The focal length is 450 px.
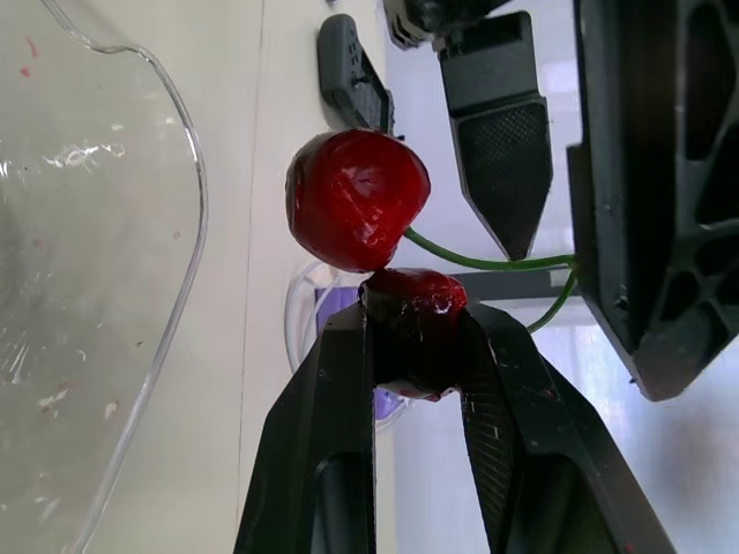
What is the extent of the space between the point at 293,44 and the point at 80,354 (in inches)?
13.23

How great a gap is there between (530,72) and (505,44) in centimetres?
1.1

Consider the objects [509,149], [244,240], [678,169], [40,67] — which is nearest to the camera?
[678,169]

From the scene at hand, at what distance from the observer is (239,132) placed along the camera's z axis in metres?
0.31

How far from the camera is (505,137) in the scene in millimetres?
131

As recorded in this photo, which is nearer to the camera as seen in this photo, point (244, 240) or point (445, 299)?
point (445, 299)

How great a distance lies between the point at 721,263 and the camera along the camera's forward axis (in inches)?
2.67

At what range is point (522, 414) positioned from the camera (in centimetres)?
6.1

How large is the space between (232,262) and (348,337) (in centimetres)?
22.6

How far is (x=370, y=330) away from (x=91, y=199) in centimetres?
16.1

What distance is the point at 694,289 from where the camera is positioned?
7.1 centimetres

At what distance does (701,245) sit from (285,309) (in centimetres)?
31.1

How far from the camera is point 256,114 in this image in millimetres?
332

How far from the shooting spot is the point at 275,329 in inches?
13.25

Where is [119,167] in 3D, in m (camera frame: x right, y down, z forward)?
(-0.113, -0.050, 0.204)

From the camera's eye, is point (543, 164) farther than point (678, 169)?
Yes

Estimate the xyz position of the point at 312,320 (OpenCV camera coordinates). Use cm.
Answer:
(-4.9, 3.5, 39.2)

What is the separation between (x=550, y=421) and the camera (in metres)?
0.06

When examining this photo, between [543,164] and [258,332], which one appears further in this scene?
[258,332]

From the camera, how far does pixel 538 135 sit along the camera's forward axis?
13.2 cm

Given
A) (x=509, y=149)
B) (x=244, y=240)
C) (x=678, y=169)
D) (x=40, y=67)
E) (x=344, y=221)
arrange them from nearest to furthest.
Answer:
(x=678, y=169) < (x=344, y=221) < (x=509, y=149) < (x=40, y=67) < (x=244, y=240)

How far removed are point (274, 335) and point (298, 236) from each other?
25.2cm

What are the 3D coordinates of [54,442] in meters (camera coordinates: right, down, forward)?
(-0.115, 0.060, 0.165)
